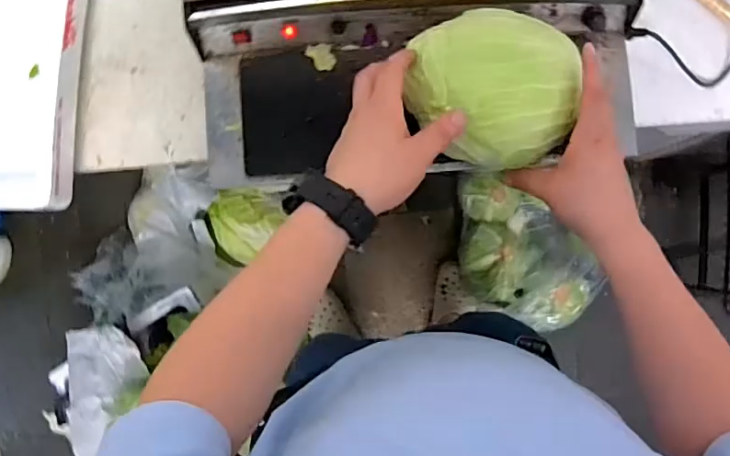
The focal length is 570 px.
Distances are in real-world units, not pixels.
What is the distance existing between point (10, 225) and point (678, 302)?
5.435ft

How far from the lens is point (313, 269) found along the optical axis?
0.391 metres

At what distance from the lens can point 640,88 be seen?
2.423 ft

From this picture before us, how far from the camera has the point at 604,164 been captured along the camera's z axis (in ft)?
1.401

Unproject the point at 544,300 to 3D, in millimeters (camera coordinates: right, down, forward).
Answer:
(435, 183, 1328)

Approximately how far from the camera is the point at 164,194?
133.3 centimetres

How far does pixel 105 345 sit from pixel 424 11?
35.77 inches

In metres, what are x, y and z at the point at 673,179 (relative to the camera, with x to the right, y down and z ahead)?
(0.847, -0.113, 1.388)

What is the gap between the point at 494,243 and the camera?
4.430 feet

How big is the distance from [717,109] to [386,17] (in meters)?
0.497

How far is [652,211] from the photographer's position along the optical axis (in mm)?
1474

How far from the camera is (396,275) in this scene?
1.472m

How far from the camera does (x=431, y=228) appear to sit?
4.832 ft

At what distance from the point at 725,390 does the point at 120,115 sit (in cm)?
74.5

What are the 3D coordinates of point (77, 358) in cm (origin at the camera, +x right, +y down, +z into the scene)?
(-62.0, 30.0, 109.7)

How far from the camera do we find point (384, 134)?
0.427 meters

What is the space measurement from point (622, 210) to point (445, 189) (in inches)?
40.90

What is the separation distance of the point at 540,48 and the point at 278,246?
27.7cm
